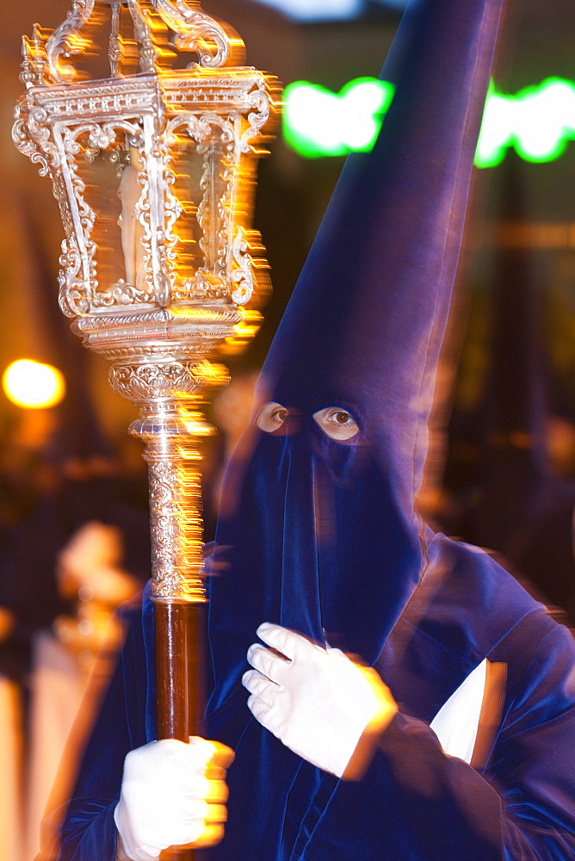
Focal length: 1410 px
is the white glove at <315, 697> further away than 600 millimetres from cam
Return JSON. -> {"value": true}
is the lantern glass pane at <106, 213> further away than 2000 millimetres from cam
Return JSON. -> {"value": false}
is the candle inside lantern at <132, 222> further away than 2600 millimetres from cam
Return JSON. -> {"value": false}
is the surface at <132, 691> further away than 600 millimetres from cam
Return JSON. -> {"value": true}
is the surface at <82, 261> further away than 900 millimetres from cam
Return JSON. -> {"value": true}
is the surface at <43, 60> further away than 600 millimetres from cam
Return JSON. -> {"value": true}
